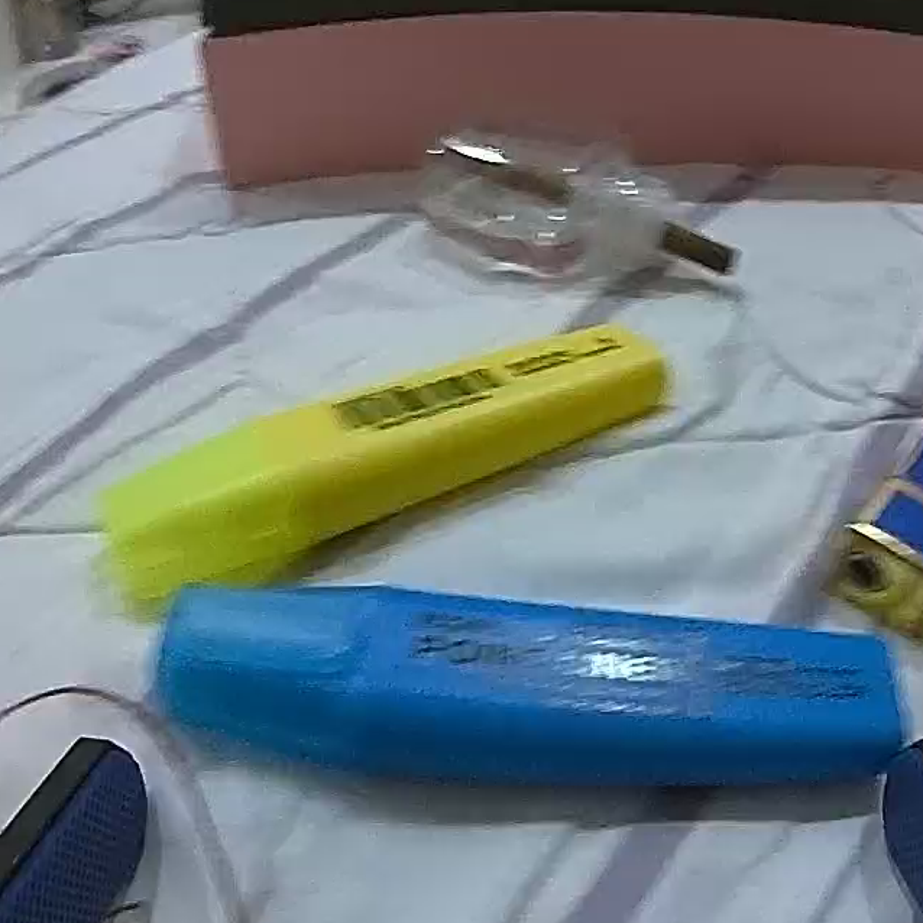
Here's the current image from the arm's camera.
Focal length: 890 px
Q: how wide the blue marker at column 386, row 682 is? Use centimetres. Leave out the unit.
A: 2.3
Q: Given the blue marker at column 386, row 682 and the yellow highlighter, return the one farther from the camera.
A: yellow highlighter
